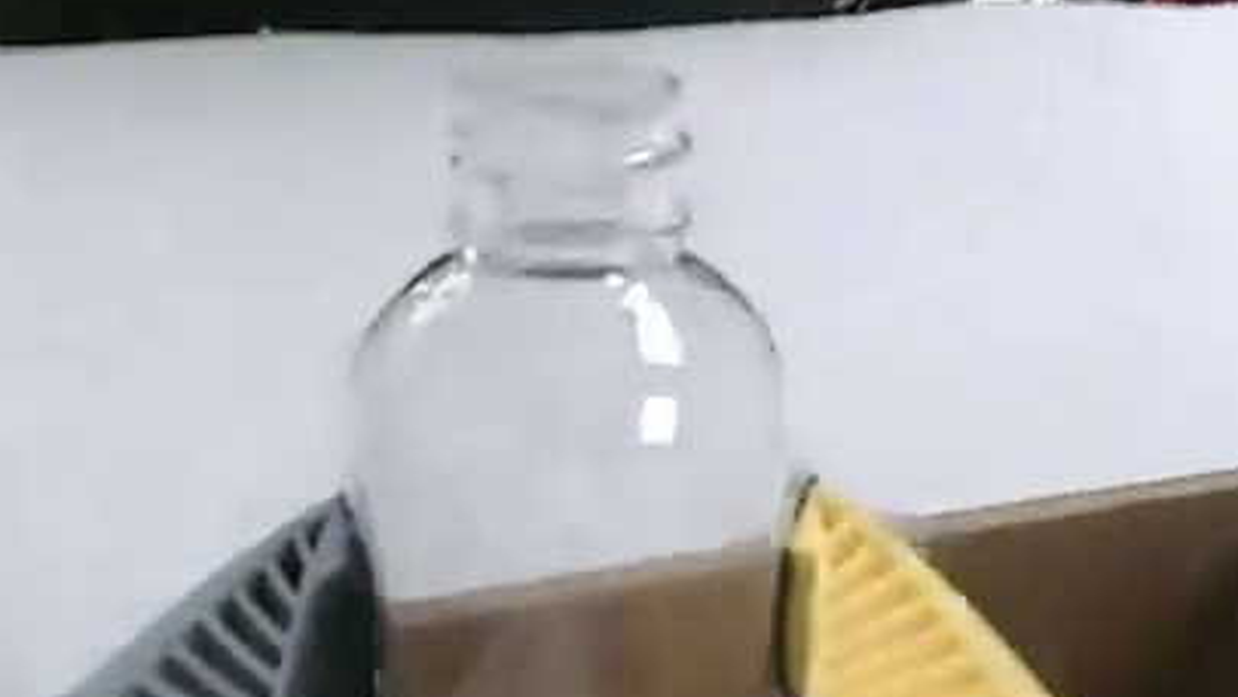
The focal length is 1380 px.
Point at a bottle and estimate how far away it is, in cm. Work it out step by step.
Location: (570, 405)
Opposite edges: (367, 535), (779, 513)
Size in pixels = sqrt((779 - 367)**2 + (535 - 513)**2) = 413 px
True size ~ 3.5 cm
Distance = focal length * true size / size in pixels = 1380 * 3.5 / 413 = 11.7 cm
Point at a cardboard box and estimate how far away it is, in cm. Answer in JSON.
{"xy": [1230, 634], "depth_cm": 21.0}
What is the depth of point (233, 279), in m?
0.303
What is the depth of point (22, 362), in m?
0.277
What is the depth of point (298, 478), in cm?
25.3
